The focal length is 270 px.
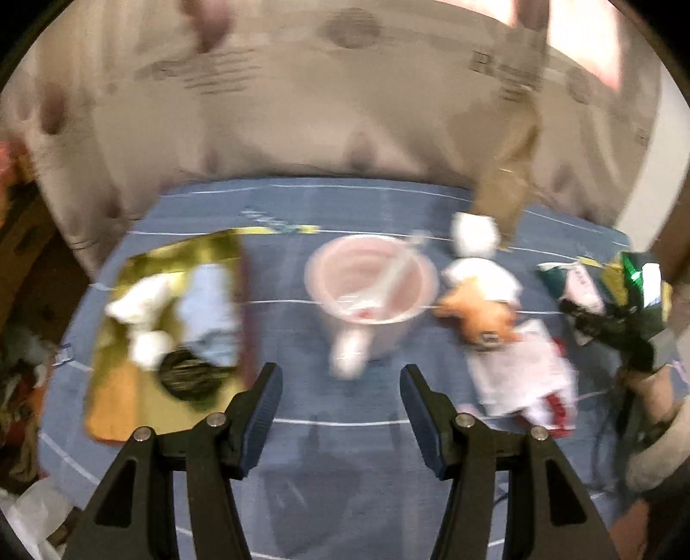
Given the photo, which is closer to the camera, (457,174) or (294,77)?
(294,77)

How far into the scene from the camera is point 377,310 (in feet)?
0.81

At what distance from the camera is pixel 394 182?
0.44 metres

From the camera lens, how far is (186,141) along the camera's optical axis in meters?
0.38

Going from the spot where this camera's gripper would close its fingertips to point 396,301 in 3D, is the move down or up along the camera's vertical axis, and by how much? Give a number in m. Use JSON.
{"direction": "up", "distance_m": 0.030}

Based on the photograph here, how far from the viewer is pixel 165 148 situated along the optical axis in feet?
1.27

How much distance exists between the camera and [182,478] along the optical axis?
16.1 centimetres

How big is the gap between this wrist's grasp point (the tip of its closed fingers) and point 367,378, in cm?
10.9

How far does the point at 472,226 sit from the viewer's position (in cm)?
30.2

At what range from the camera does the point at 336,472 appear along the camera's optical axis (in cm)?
17.5

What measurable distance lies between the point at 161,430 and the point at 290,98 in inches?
18.95

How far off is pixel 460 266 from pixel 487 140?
28.7 cm

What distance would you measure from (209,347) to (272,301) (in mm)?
95

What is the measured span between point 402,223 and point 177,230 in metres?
0.36

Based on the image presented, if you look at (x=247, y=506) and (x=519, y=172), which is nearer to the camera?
(x=247, y=506)

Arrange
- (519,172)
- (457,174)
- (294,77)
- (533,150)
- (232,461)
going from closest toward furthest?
(232,461)
(533,150)
(519,172)
(294,77)
(457,174)

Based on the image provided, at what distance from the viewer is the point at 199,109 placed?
33.1 centimetres

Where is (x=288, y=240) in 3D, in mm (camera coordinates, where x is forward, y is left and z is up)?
(348, 71, 77)

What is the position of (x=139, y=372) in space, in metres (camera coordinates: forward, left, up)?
(0.220, 0.222, -0.083)

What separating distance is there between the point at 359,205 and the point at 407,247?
0.20 m

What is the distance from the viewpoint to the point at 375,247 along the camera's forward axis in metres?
0.24

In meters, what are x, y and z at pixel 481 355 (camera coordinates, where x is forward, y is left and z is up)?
(0.231, -0.139, -0.058)

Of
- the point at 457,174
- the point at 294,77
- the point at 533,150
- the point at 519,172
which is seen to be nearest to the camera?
the point at 533,150

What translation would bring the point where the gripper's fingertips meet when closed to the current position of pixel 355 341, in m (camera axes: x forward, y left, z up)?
(0.049, -0.011, 0.004)

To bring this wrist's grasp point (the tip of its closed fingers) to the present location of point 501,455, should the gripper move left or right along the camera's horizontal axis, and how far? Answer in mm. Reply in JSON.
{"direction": "right", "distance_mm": 50}

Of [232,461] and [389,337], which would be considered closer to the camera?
[232,461]

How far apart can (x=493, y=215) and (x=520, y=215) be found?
0.131 feet
